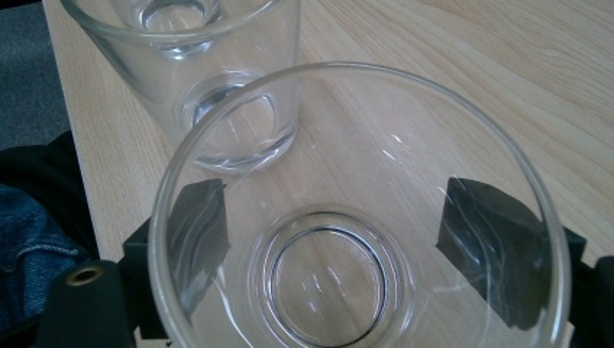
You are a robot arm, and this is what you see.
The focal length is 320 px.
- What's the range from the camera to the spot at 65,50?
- Looks like 20.1 cm.
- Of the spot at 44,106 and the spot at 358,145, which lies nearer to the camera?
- The spot at 358,145.
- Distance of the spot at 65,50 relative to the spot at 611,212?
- Somewhere around 31.9 cm.
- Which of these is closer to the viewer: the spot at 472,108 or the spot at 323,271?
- Going with the spot at 323,271.
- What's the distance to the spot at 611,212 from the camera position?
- Approximately 14.8 cm.
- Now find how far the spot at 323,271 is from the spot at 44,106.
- They're about 116.0 cm apart.
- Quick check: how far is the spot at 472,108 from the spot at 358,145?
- Straight line: 6.7 cm.
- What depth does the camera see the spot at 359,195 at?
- About 14.7 cm from the camera.
